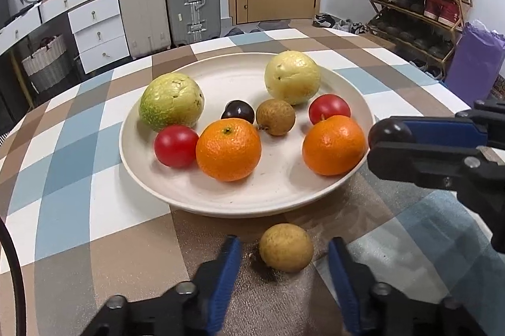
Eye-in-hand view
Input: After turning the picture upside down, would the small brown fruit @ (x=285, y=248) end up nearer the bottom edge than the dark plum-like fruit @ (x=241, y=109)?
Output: No.
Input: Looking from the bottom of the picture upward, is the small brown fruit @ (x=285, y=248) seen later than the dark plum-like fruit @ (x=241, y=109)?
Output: No.
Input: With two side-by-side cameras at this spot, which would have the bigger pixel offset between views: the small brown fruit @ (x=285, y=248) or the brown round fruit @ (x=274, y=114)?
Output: The small brown fruit.
